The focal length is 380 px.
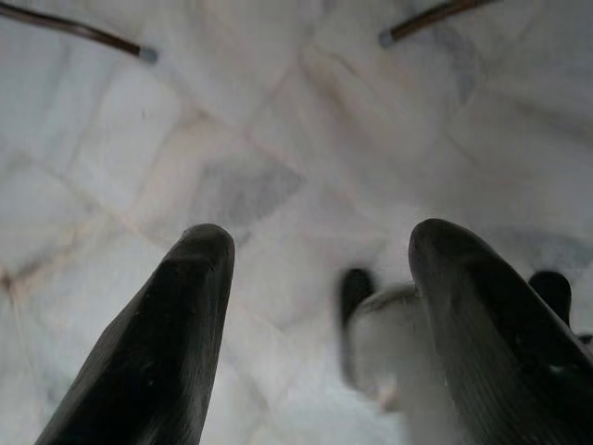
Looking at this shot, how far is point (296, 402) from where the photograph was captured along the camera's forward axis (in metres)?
0.646

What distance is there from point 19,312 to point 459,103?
892 millimetres

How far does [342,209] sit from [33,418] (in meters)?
0.691

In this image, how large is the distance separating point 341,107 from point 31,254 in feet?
2.109

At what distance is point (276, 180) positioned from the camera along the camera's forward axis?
2.174 feet

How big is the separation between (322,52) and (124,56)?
1.234 feet

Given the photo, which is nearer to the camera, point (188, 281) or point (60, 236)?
point (188, 281)

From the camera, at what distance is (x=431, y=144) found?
0.655m

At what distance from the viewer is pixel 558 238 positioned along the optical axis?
61.9 cm

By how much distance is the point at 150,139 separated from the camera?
0.692m

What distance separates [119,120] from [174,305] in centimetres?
74.8

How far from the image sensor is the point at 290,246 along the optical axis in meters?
0.657

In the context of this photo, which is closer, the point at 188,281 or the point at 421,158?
the point at 188,281

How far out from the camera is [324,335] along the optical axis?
0.644 m

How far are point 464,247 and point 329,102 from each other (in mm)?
633

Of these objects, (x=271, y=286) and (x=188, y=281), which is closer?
(x=188, y=281)

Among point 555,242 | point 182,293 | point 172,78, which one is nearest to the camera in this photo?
point 182,293

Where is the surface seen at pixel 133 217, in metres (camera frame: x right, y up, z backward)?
(-0.301, 0.007, -0.691)

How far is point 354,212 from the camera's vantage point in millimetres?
647

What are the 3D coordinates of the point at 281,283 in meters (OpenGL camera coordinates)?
(-0.029, -0.107, -0.656)

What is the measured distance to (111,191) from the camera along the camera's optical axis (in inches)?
27.51

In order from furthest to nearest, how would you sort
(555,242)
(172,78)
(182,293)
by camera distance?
(172,78)
(555,242)
(182,293)

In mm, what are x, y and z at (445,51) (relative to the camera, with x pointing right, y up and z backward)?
(257, 296, -654)
